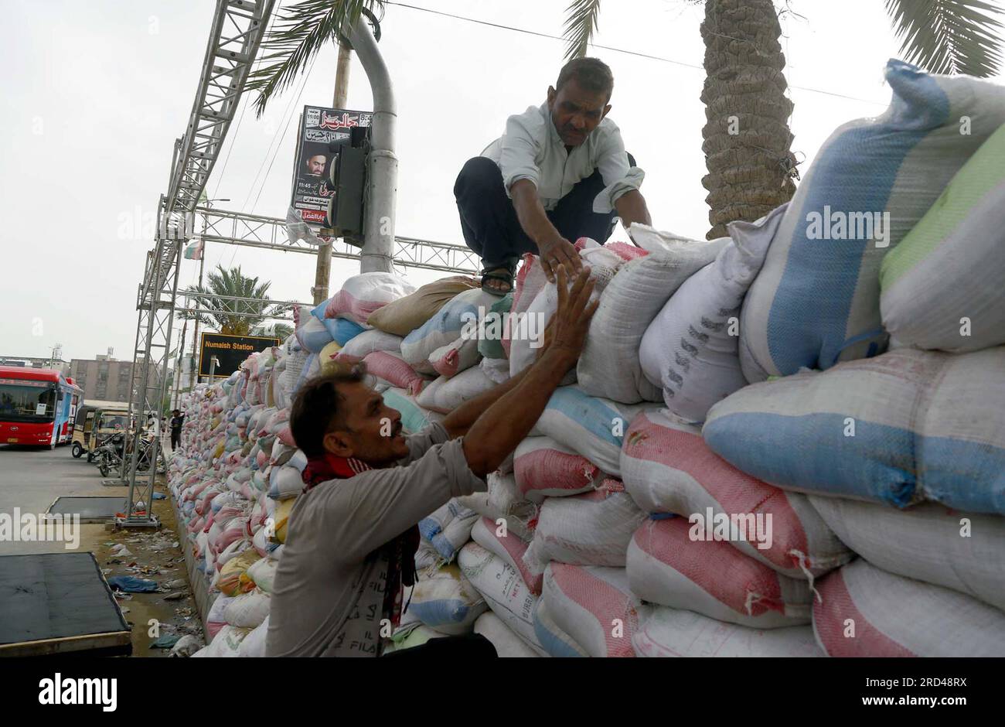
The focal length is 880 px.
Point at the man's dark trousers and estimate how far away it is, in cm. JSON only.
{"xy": [502, 216], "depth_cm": 317.9}
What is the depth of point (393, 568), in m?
2.27
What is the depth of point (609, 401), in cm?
222.6
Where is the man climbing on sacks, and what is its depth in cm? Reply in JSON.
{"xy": [392, 489], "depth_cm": 207.9}
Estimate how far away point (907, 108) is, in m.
1.54
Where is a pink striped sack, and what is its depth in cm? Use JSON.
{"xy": [723, 492], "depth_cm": 177.3}
